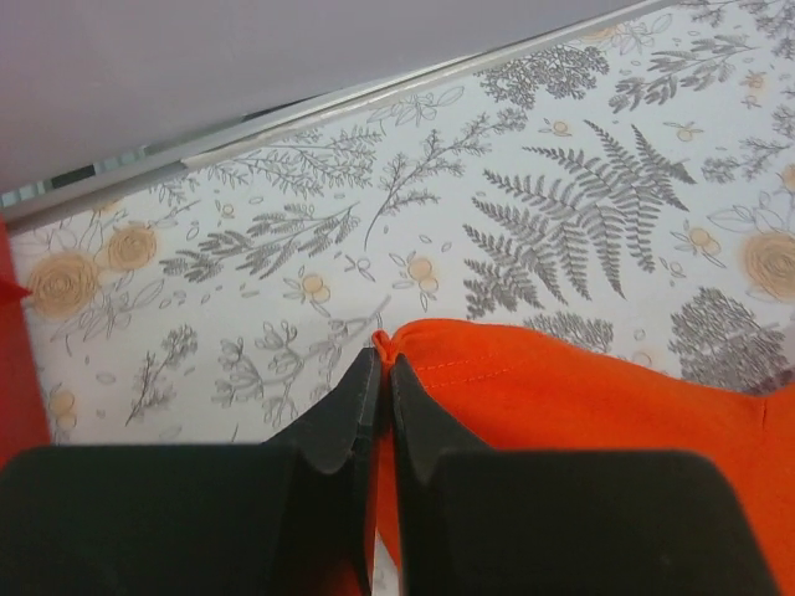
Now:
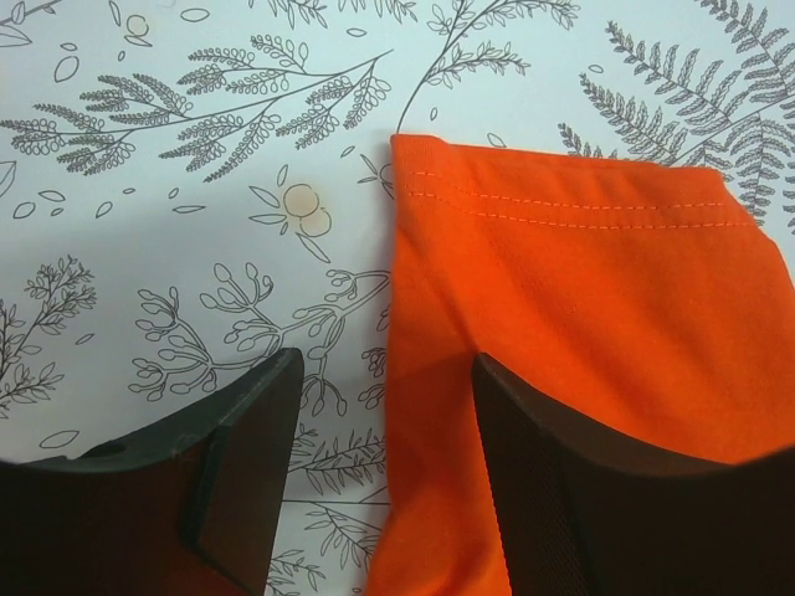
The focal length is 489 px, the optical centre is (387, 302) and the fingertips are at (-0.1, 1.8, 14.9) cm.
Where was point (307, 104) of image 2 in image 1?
[314, 234]
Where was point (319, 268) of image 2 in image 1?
[324, 320]
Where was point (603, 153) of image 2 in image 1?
[494, 237]
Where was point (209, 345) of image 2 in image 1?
[259, 371]
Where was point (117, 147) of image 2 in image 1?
[214, 267]
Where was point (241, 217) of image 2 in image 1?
[279, 296]
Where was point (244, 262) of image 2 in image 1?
[280, 320]
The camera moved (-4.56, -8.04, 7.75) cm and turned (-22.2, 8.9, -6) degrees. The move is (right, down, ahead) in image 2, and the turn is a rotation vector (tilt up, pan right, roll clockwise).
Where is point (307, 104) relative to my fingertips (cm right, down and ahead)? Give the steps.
Same point in image 1: (314, 234)
Lens distortion: small
Corrected for the turn = (314, 234) rotated by (22.2, -8.9, 6) degrees = (236, -3)
Shift in y = -3 − 104 = -107 px
Pixels from centre = -3 − 302 = -305 px
Depth = (focal length × move down − pixels from centre × move ahead) / shift = (489 × (-8.04) − (-305) × 7.75) / (-107) = (-3931.56 − (-2363.75)) / (-107) = -1567.81 / (-107) = 14.7 cm
Right of the camera = (x − centre x) × depth / focal length = (307 − 387) × 14.7 / 489 = -2.4 cm
Down from the camera = (y − centre y) × depth / focal length = (104 − 302) × 14.7 / 489 = -6.0 cm
Offset = (right, down, depth) − fingertips = (-2.4, -6.0, 14.7) − (-0.1, 1.8, 14.9) = (-2.3, -7.8, -0.2) cm
Between the fingers? no
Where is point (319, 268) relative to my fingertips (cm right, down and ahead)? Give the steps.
Same point in image 1: (324, 320)
Lens distortion: small
Corrected for the turn = (324, 320) rotated by (22.2, -8.9, 6) degrees = (246, 108)
Shift in y = 108 − 268 = -160 px
Pixels from centre = 108 − 302 = -194 px
Depth = (focal length × move down − pixels from centre × move ahead) / shift = (489 × (-8.04) − (-194) × 7.75) / (-160) = (-3931.56 − (-1503.5)) / (-160) = -2428.06 / (-160) = 15.2 cm
Right of the camera = (x − centre x) × depth / focal length = (319 − 387) × 15.2 / 489 = -2.1 cm
Down from the camera = (y − centre y) × depth / focal length = (268 − 302) × 15.2 / 489 = -1.1 cm
Offset = (right, down, depth) − fingertips = (-2.1, -1.1, 15.2) − (-0.1, 1.8, 14.9) = (-2.0, -2.9, 0.3) cm
Between the fingers? no
